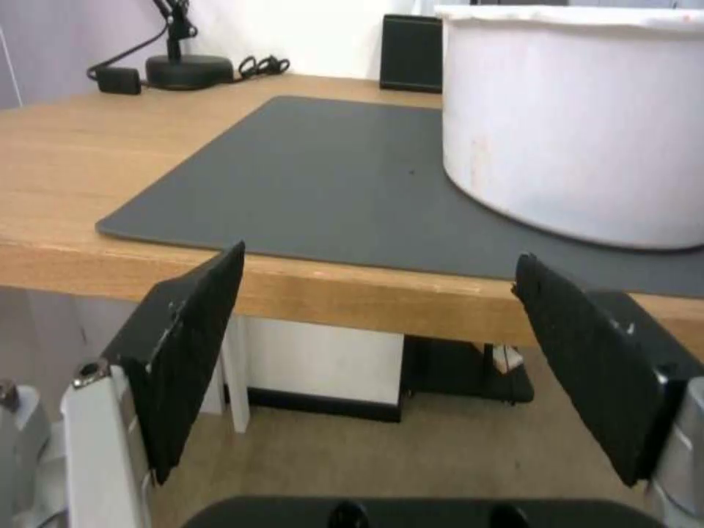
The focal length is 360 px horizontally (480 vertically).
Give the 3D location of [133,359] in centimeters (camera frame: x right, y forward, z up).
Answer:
(-4.8, 7.8, -1.6)

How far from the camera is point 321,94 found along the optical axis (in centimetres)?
57.8

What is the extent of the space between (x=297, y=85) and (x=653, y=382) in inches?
25.24

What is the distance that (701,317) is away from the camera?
0.17m

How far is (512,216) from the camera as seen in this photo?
22.7cm

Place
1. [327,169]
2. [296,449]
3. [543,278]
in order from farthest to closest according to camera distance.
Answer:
[296,449] → [327,169] → [543,278]

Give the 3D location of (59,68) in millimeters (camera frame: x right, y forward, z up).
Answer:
(-682, 824, 345)

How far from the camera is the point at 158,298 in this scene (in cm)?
9.5

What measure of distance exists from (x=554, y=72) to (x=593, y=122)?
0.091ft

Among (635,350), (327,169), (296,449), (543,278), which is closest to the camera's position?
(635,350)

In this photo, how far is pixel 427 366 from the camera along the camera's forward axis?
1.22 meters

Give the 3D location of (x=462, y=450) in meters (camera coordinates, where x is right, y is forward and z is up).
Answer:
(0.327, 1.043, -0.409)

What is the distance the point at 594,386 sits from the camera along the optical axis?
8.8cm

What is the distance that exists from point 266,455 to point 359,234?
93.6 centimetres

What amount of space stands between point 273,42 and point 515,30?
682 mm

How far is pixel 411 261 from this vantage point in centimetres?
18.9

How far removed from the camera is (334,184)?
266mm

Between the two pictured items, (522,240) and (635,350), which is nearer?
(635,350)

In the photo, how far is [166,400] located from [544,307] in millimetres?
106

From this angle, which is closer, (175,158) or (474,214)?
(474,214)

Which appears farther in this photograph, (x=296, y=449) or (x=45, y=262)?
(x=296, y=449)

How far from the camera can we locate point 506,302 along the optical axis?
17.1 cm
